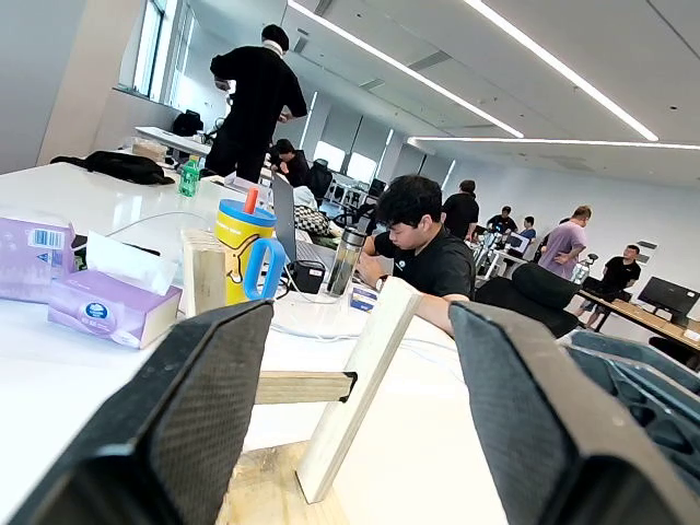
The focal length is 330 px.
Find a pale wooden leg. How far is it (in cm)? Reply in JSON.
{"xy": [392, 314], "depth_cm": 25.8}
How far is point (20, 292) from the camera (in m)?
0.430
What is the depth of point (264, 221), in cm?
48.0
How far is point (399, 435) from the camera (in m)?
0.438
